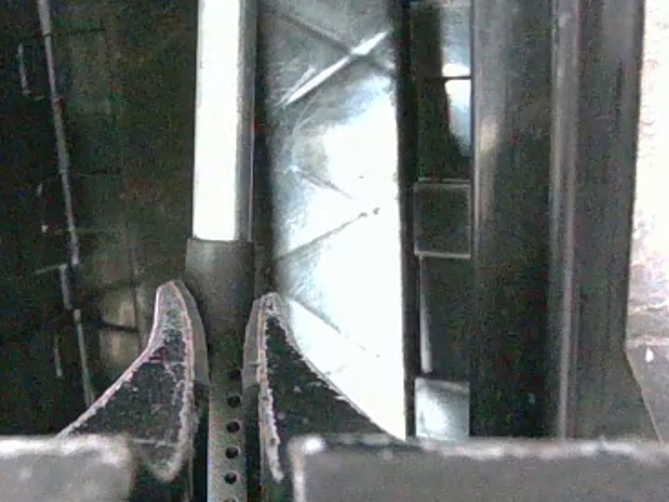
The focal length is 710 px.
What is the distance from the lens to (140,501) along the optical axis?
3.8cm

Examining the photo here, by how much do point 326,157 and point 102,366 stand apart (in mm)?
129

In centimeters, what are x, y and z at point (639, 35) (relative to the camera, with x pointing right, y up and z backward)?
(3.5, 2.5, -8.7)

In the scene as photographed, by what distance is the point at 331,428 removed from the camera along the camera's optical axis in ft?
0.269

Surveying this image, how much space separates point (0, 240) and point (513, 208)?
19.6 centimetres

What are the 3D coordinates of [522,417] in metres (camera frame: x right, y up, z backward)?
(0.025, -0.022, -0.101)

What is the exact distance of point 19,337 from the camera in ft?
0.811

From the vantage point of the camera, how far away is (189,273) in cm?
14.1

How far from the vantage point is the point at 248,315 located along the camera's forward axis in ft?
0.450

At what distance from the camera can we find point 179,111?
230mm

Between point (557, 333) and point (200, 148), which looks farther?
point (200, 148)

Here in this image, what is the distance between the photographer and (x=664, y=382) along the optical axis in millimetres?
203

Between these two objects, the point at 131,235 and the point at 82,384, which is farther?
the point at 82,384

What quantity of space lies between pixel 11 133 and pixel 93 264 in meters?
0.058

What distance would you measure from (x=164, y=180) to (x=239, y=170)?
4.22 inches

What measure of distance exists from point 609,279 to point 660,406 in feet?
0.416

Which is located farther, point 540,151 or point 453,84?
point 453,84

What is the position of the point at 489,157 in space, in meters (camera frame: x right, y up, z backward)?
(0.020, 0.012, -0.096)

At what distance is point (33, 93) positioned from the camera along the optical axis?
23.9cm

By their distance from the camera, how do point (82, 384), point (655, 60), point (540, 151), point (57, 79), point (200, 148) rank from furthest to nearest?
point (82, 384) → point (57, 79) → point (655, 60) → point (200, 148) → point (540, 151)

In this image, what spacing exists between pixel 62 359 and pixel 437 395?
0.466ft

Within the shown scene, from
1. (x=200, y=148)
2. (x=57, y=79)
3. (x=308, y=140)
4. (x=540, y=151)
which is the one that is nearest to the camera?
(x=540, y=151)

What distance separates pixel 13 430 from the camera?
252mm
